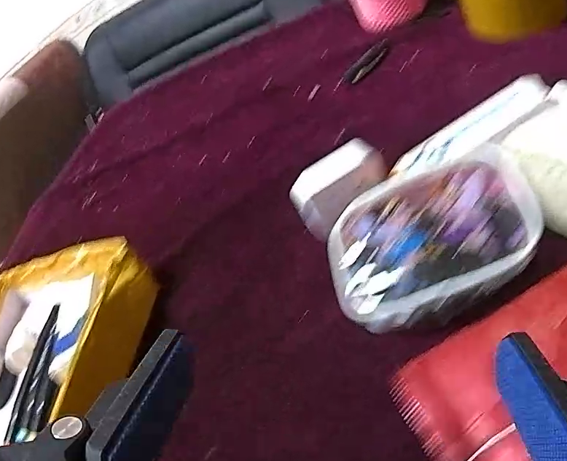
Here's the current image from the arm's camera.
What's the as-the-crow-flies distance from the surface at 44,66 to the surface at 361,245? Answer: 183 centimeters.
Does the surface at 219,341 appear closer to the camera than the surface at 361,245 in this picture? Reply YES or NO. Answer: NO.
Which of the surface at 411,342 and the surface at 44,66 is the camera farther from? Answer: The surface at 44,66.
Give me the depth of the surface at 28,22. Answer: 170 centimeters.
What distance separates the surface at 101,8 from the camera? Answer: 165 centimeters.
Is the surface at 51,66 more distant from the camera than 400 centimeters? Reply YES or NO. Answer: NO.
If you measured straight from the surface at 51,66 to the surface at 411,342 with a ruler, what would you get? Answer: 189 centimeters.
